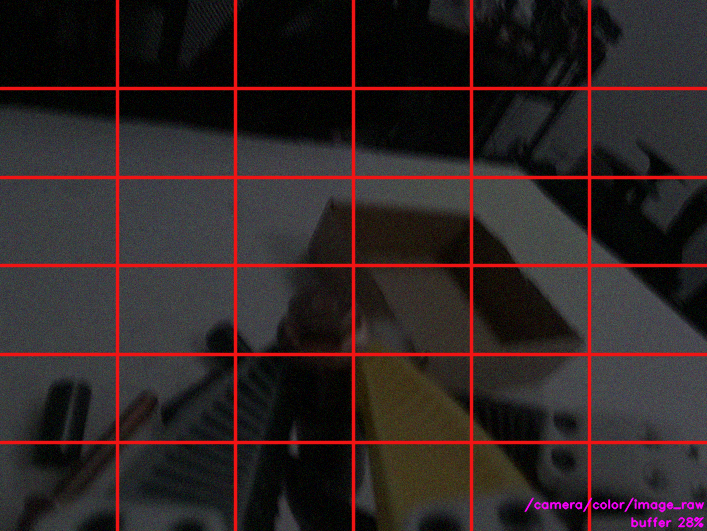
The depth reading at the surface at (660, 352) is 484 mm.
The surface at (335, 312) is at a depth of 107 mm.
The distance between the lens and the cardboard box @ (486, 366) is 307 mm.
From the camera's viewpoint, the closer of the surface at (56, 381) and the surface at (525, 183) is the surface at (56, 381).
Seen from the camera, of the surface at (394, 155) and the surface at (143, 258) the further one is the surface at (394, 155).
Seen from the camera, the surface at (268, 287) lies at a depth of 338 mm.
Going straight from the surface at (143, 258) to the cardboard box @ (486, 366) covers 224 mm.
